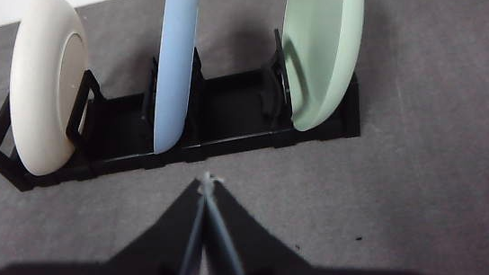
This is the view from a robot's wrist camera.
Input: By how much, and which way, is the plate at column 324, row 11 off to the side of the gripper in m?
Output: right by 0.117
Input: In the gripper's frame of reference, is the plate at column 324, row 11 up or down from the jaws' axis, and how much in m?
Output: up by 0.016
Input: if the hand moves 0.14 m straight ahead, does it still fall short of the plate at column 324, row 11
Write 1 for yes and 0 for no.
Output: 1
